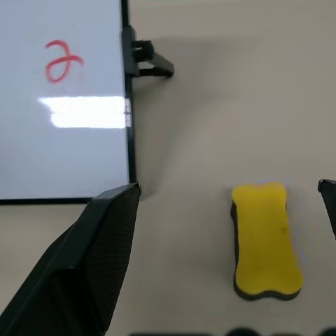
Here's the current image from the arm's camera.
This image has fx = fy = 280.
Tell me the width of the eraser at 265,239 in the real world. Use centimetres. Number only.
3.5

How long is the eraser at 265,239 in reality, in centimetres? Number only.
7.2

